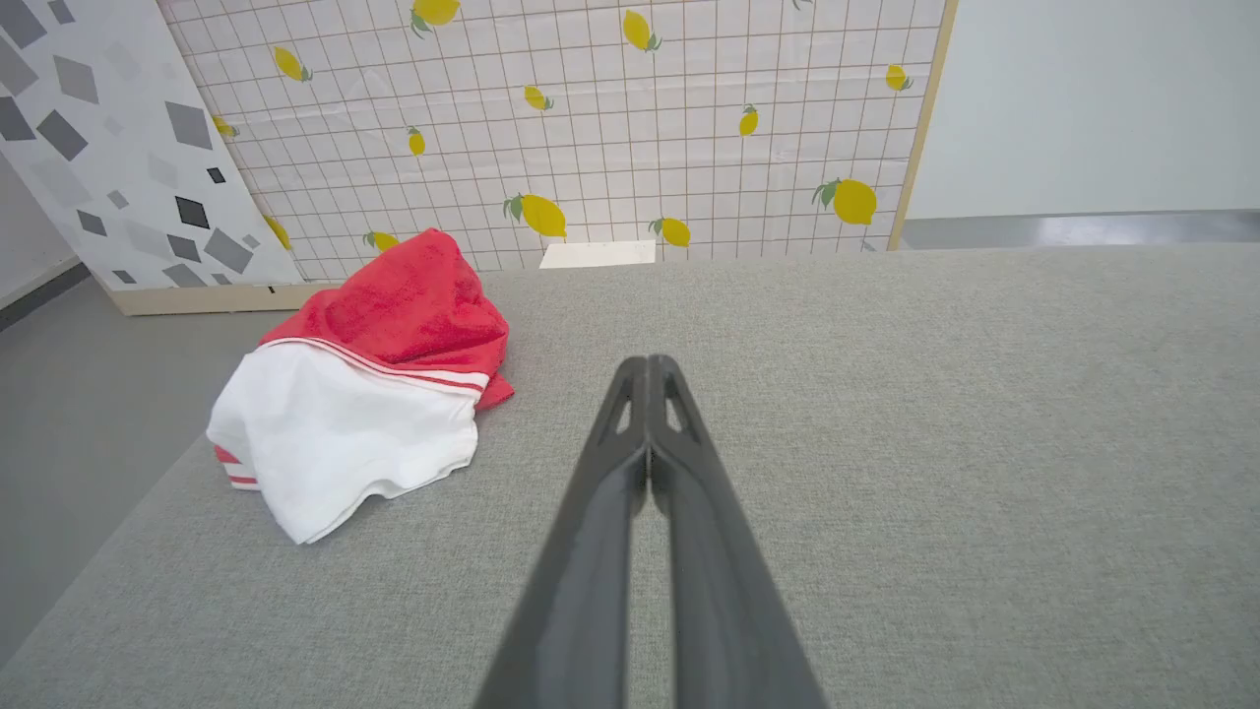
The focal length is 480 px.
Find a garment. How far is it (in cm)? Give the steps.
Position in the image: (343, 424)
Edge pixels: (229, 479), (498, 313)
Size in the image = sqrt((498 - 229)**2 + (479 - 313)**2) = 316 px
Real size ~ 18.4 cm
Depth = focal length * real size / size in the image = 480 * 18.4 / 316 = 27.9 cm
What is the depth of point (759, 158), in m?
0.862
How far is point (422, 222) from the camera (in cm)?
96.9
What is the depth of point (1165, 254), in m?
0.402
